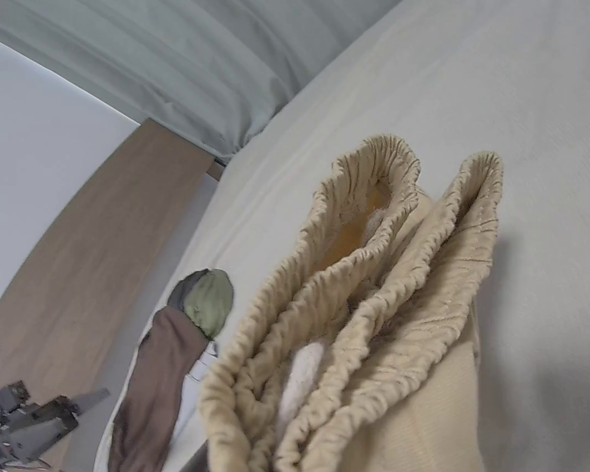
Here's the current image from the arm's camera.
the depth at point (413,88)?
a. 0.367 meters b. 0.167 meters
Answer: a.
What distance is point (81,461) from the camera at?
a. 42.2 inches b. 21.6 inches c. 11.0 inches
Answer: b.
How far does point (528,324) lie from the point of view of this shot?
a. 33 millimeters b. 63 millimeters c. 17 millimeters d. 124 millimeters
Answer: d.
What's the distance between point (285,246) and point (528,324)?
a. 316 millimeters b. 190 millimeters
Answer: a.
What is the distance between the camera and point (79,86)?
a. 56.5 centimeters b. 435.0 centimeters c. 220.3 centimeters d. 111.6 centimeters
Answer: d.
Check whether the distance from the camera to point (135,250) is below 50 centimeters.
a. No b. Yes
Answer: a.
